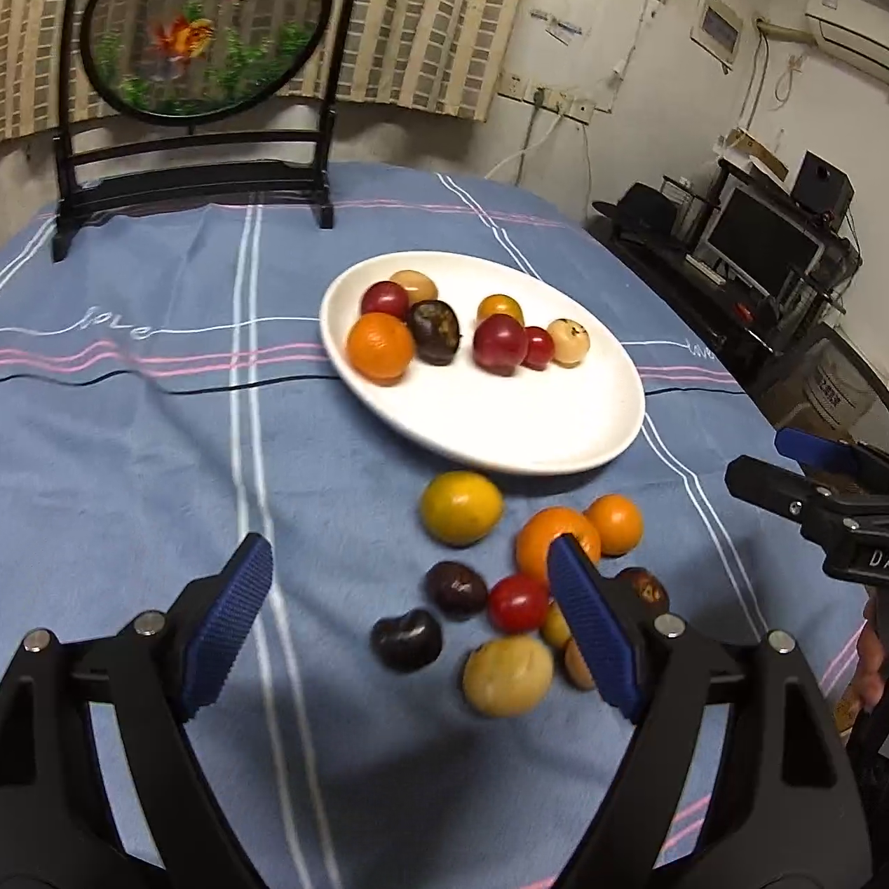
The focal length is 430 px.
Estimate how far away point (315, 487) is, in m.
0.233
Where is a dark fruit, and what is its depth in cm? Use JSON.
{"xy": [409, 640], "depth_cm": 16.5}
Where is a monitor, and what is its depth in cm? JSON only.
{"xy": [752, 235], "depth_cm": 102.0}
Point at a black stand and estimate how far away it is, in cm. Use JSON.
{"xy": [269, 175], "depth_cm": 46.4}
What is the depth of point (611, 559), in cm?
23.1
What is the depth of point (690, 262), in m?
1.002
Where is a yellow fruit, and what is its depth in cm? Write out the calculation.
Location: (460, 504)
Endpoints: (431, 535), (487, 479)
Size in the image = √((487 - 431)² + (535 - 479)²) = 79 px
Physical size ≈ 4.0 cm
Distance from the camera = focal length · physical size / size in the image = 430 · 4.0 / 79 = 21.8 cm
